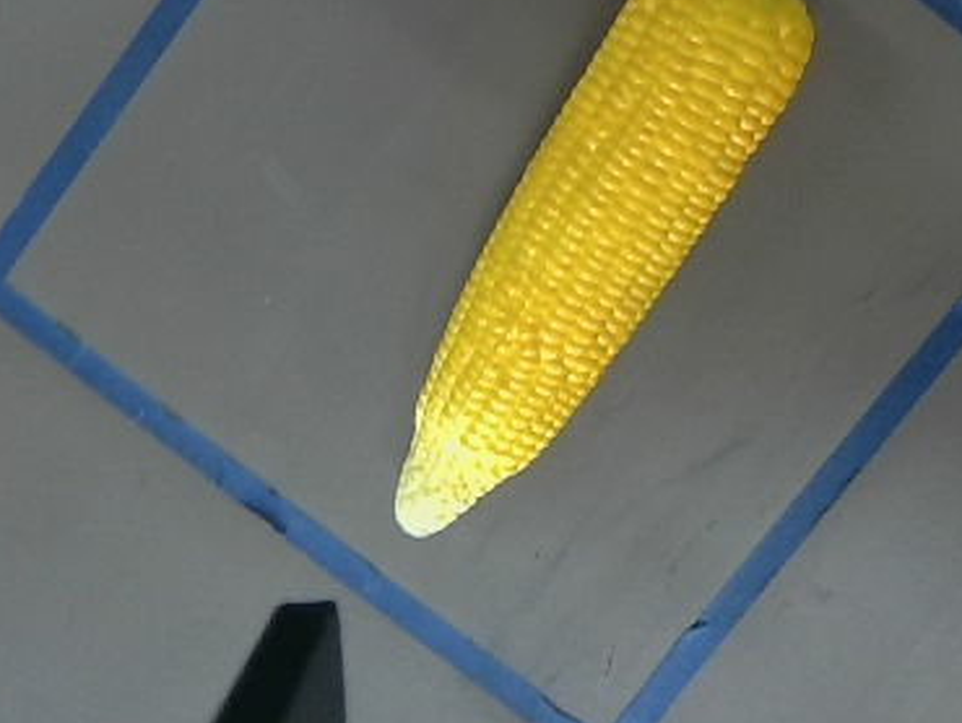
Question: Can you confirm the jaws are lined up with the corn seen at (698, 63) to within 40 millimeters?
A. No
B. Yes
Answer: A.

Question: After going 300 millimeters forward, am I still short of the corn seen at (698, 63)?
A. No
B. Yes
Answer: A.

